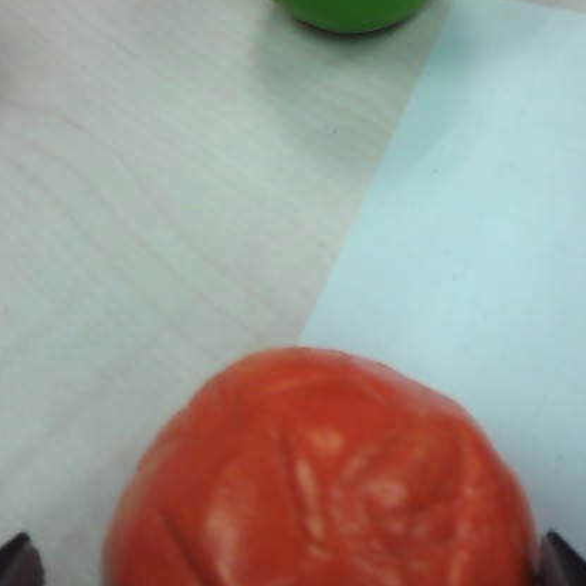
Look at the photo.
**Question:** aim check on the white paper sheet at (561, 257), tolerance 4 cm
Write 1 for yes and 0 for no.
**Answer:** 0

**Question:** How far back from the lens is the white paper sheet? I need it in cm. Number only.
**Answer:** 18.8

